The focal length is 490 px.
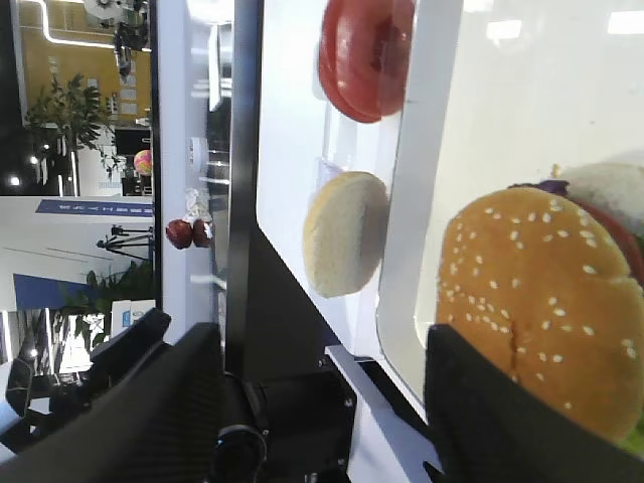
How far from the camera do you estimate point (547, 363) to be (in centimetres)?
14.2

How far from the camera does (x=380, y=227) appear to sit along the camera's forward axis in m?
0.342

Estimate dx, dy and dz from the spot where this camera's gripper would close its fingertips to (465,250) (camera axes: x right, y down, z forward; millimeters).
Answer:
(49, -25, 52)

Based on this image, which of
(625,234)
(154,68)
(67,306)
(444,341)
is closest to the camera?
(444,341)

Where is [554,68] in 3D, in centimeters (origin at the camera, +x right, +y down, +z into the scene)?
(10.0, -6.8, 21.5)

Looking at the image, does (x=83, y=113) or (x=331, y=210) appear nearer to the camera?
(x=331, y=210)

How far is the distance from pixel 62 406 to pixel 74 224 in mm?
4990

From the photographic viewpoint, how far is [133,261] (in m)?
4.954

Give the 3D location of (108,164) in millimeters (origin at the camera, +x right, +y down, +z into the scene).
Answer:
(-2361, -674, 5391)

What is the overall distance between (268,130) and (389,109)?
415 millimetres

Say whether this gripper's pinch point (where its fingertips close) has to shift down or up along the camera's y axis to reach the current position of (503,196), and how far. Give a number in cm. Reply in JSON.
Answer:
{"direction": "up", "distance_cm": 4.3}

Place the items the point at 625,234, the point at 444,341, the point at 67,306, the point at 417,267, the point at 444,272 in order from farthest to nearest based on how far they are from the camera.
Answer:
the point at 67,306
the point at 417,267
the point at 444,272
the point at 625,234
the point at 444,341

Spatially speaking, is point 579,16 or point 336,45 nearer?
point 579,16

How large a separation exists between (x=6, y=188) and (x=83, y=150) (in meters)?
0.960

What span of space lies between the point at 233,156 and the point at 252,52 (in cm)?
16.6

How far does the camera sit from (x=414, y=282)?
325 millimetres

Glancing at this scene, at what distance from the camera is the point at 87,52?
17.109 feet

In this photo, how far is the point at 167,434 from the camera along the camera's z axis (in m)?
0.077

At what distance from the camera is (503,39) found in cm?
24.5

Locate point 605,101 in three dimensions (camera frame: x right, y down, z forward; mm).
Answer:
(109, -49, 193)

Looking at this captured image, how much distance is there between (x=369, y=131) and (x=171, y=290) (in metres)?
1.460

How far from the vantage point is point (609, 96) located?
7.52 inches

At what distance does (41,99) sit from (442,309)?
240.11 inches

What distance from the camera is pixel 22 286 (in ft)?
16.133

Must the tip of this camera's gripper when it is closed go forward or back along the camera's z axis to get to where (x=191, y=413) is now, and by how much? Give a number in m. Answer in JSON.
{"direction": "back", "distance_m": 0.041}

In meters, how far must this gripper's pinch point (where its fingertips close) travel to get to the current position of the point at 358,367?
0.436

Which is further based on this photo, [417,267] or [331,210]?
[417,267]
